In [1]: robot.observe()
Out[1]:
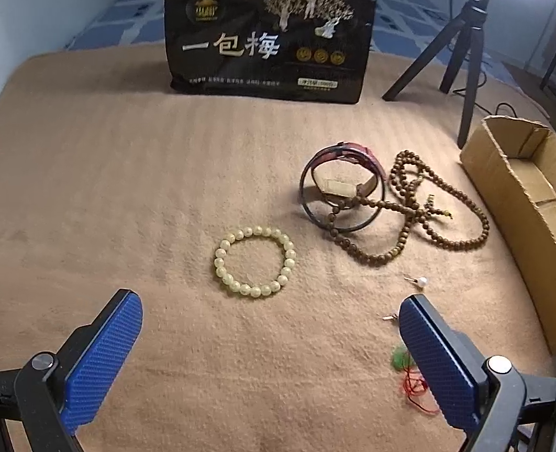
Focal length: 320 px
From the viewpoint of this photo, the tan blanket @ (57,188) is 26 cm away.
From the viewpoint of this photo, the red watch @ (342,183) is 29 cm away.
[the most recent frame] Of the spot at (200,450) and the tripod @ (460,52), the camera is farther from the tripod @ (460,52).
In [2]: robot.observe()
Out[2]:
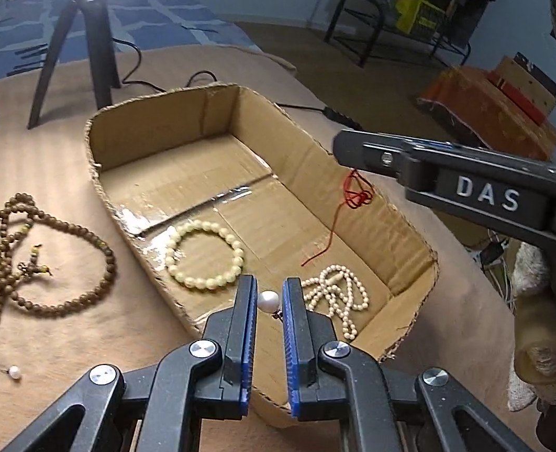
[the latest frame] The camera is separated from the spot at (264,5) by 161 cm.
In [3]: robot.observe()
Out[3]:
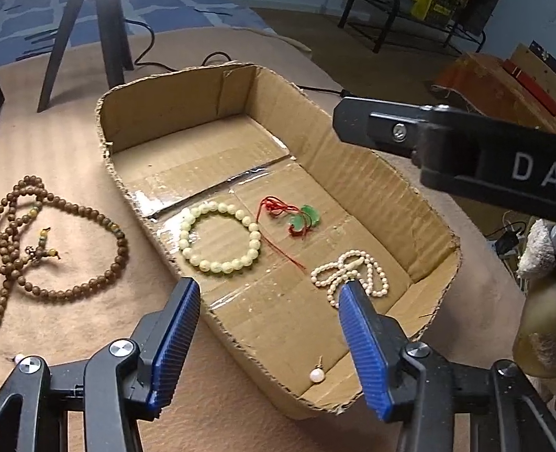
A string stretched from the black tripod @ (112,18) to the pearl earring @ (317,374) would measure 33 cm.
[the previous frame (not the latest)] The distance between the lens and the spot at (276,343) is 21 cm.
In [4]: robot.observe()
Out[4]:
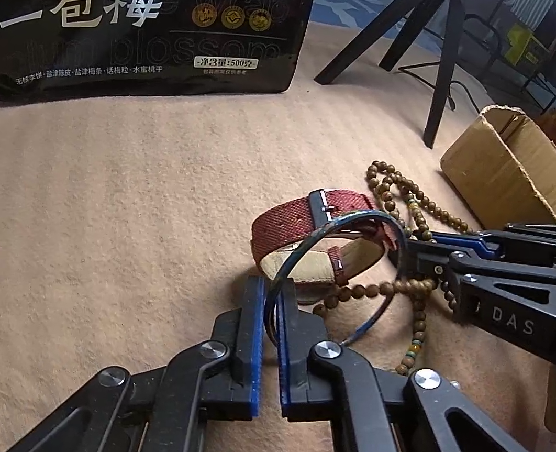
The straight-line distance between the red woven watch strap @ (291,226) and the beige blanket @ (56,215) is 12 cm.
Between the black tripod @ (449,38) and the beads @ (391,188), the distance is 16 cm.
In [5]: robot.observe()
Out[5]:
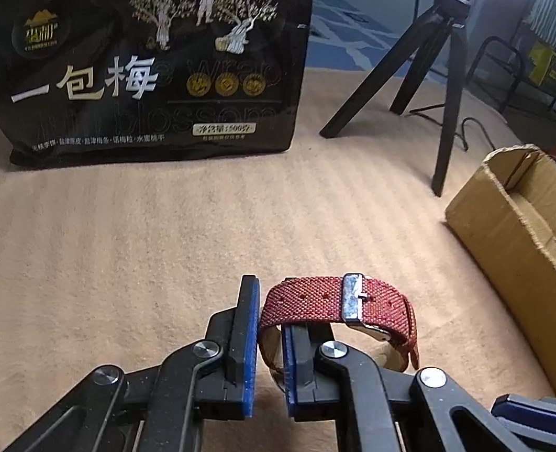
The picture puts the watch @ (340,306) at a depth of 10 cm.
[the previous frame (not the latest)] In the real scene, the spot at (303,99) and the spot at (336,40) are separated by 17 cm, point to point.
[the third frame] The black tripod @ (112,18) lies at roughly 22 cm from the camera.
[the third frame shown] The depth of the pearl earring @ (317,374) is 19 cm.
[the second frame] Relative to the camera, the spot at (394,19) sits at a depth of 162 cm.
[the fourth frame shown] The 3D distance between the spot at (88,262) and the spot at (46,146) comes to 8 cm.
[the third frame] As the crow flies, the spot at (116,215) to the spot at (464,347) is 32 cm.
